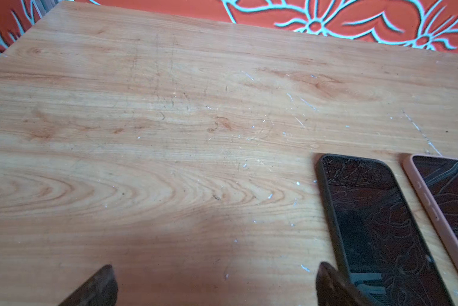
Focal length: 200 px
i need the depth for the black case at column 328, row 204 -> 18.0 centimetres.
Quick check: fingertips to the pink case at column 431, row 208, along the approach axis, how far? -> 8.4 centimetres.
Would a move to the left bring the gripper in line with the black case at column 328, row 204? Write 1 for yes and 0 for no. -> 0
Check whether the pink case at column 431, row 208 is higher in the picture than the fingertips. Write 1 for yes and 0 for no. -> 1.
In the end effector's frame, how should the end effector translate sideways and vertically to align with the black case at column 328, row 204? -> Right by 10.4 centimetres and down by 2.7 centimetres.
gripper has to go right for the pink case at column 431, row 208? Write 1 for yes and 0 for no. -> 1
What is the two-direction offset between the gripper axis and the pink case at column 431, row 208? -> Right by 20.4 centimetres and down by 3.5 centimetres.
